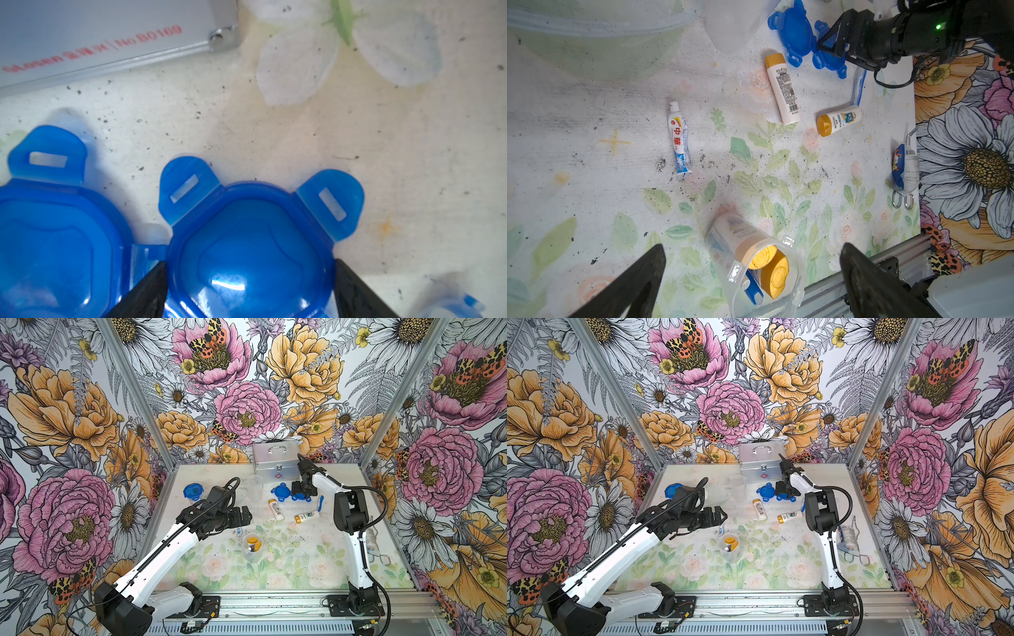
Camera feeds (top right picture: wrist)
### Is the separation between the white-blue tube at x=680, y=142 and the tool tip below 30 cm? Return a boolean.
true

